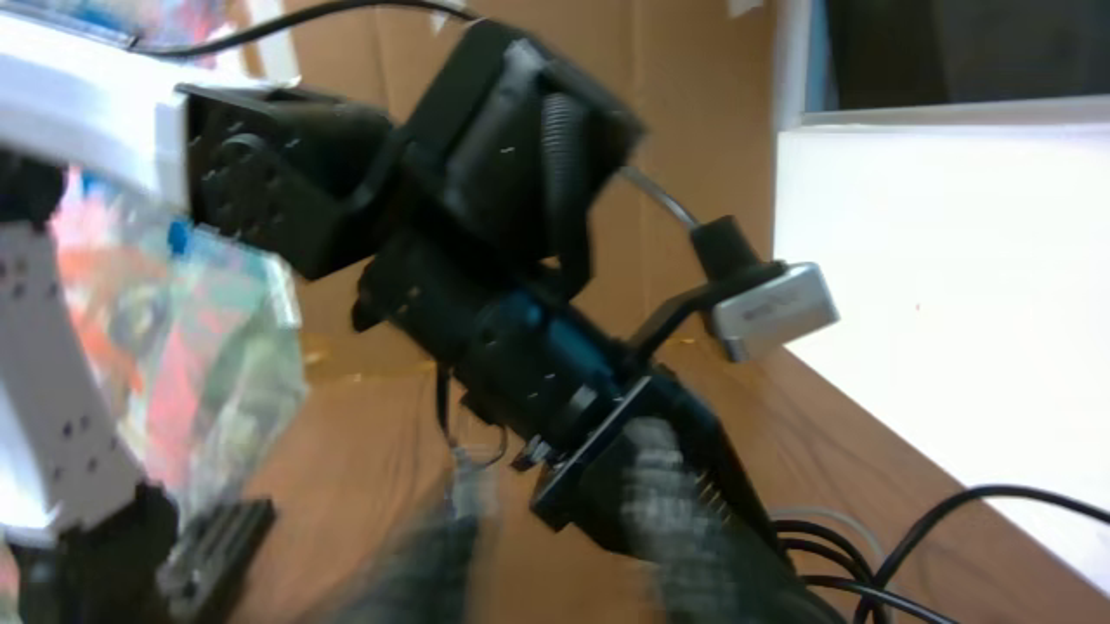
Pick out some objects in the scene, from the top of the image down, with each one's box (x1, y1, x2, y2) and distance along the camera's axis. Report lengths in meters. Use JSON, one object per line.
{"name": "brown cardboard panel", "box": [284, 0, 388, 107], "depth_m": 0.827}
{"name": "brown cardboard panel", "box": [635, 0, 774, 307], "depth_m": 0.875}
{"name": "white board", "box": [775, 125, 1110, 591], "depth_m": 0.555}
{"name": "clear plastic bag", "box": [52, 170, 307, 525], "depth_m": 0.933}
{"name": "silver webcam", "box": [706, 263, 839, 362], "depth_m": 0.201}

